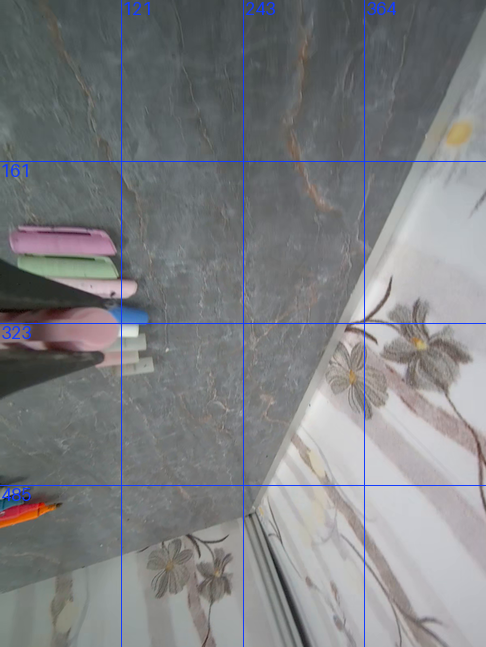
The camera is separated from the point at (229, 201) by 21.4cm.
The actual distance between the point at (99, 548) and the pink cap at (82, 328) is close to 66.3cm.
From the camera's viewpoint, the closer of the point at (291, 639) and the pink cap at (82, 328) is the pink cap at (82, 328).
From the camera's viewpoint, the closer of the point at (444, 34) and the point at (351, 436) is the point at (444, 34).
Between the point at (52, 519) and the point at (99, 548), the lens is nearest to the point at (52, 519).
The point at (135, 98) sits 16.4cm from the camera.
